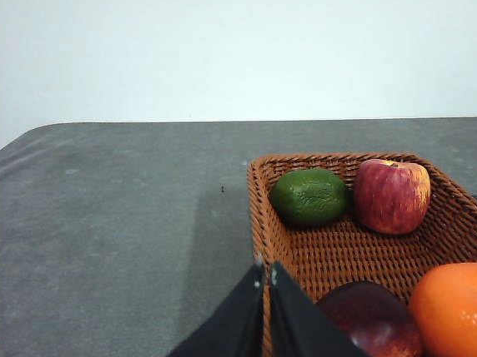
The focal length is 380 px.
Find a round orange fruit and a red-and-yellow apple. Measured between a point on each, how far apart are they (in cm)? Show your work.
Round orange fruit: pixel (468, 306), depth ~ 21.6 cm
Red-and-yellow apple: pixel (391, 190), depth ~ 34.1 cm
Gap across the image ~ 6.4 cm
Depth gap = 34.1 - 21.6 = 12.5 cm
Distance = sqrt(gap across the image**2 + depth gap**2) = sqrt(6.4**2 + 12.5**2) = 14.0 cm
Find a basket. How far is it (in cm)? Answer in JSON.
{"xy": [328, 256], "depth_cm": 34.2}
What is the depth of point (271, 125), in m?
0.730
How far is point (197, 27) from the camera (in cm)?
67.0
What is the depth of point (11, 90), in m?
0.687
